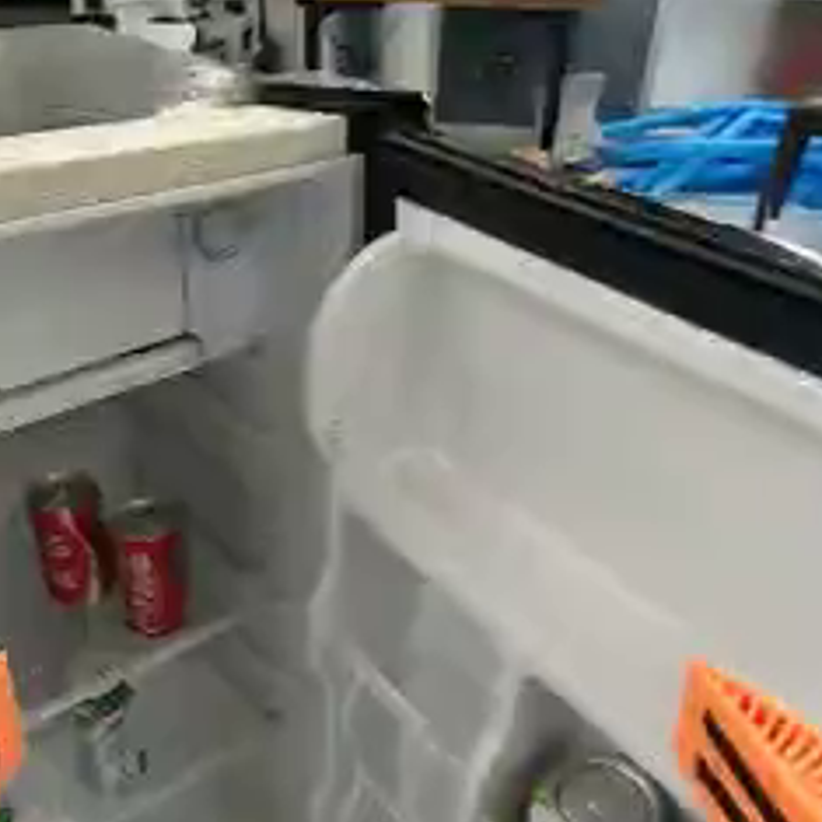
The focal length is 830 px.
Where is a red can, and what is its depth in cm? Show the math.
Position in the image: (148, 533)
Edge pixels: (144, 500), (162, 635)
Span in the image = √((162 - 144)² + (635 - 500)²) = 136 px
Real span ≈ 11.3 cm
Depth = focal length · real span / span in the image = 830 · 11.3 / 136 = 69.0 cm
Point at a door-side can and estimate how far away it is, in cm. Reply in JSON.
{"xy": [599, 813], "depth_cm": 40.4}
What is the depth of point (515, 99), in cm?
322.9
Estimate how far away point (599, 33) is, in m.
3.209
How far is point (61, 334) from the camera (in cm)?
48.5
